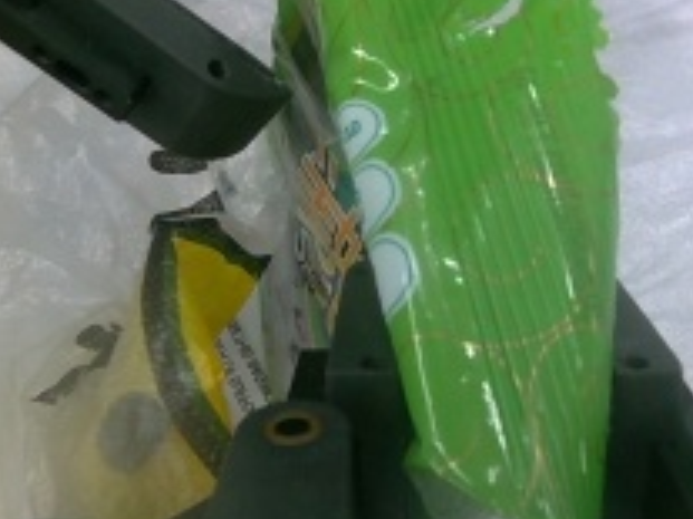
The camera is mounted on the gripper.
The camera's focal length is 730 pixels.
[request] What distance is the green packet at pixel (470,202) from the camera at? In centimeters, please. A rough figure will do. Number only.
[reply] 8
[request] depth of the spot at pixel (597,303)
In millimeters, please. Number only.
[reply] 75
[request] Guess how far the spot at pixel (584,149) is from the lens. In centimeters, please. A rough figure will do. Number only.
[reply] 8
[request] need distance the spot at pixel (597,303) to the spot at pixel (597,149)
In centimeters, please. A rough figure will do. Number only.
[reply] 2
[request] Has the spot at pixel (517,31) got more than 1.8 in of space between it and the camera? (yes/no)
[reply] yes
